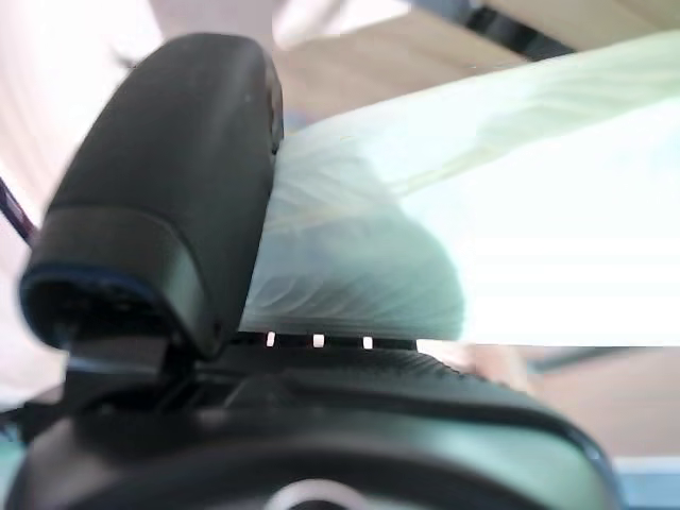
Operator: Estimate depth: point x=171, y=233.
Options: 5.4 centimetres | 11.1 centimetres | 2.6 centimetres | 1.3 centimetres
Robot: 5.4 centimetres
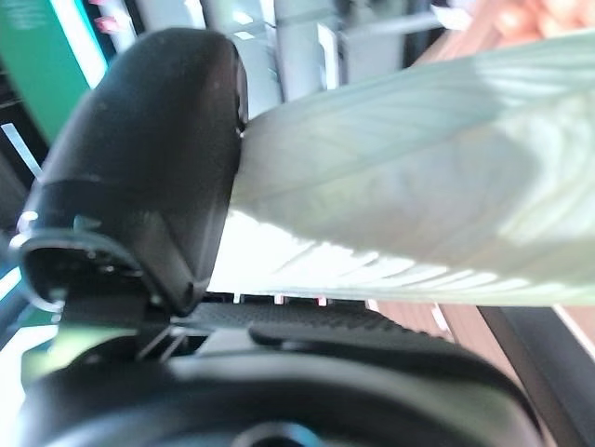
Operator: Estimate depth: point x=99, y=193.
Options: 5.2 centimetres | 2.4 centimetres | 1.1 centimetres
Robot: 5.2 centimetres
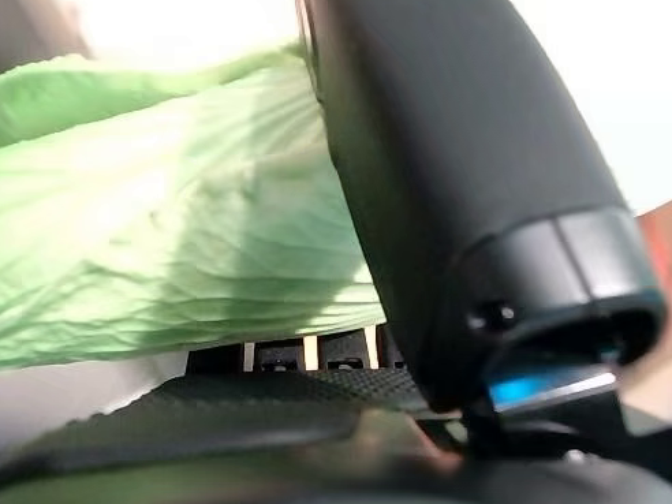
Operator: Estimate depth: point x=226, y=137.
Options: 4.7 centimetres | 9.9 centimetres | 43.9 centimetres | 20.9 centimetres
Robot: 9.9 centimetres
